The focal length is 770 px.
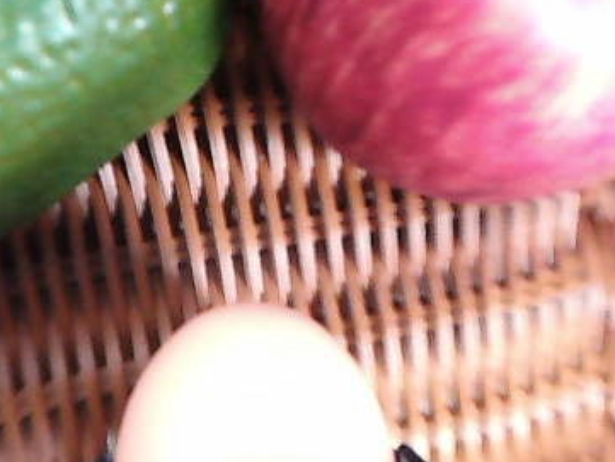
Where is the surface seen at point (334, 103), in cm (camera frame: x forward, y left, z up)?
(10.4, -0.4, 1.7)

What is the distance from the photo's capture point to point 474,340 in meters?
0.154

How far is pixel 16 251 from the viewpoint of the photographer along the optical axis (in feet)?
0.458

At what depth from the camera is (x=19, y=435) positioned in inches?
5.57

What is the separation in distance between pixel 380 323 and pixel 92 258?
0.057 m

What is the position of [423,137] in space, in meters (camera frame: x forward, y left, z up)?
(0.097, -0.014, 0.011)

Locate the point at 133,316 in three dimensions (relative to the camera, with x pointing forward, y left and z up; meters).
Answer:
(0.144, 0.033, -0.016)

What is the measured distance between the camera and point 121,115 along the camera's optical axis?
10.5 cm

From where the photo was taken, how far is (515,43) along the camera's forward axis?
0.084 m

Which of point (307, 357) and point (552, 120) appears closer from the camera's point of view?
point (552, 120)

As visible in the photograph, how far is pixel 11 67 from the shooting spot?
91 millimetres

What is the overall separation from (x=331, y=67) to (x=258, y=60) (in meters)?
0.050

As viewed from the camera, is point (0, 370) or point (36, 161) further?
point (0, 370)

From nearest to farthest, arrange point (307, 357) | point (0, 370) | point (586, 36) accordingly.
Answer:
point (586, 36) < point (307, 357) < point (0, 370)

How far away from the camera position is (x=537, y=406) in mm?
157

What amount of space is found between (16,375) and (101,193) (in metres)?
0.038

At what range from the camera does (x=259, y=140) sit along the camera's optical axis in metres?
0.148

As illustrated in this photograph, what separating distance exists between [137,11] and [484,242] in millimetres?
86

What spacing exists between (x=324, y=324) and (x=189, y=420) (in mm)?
53

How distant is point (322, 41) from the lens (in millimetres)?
97

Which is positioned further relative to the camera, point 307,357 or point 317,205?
point 317,205

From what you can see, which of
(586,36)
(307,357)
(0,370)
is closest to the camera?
(586,36)

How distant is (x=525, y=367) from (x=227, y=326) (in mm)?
72
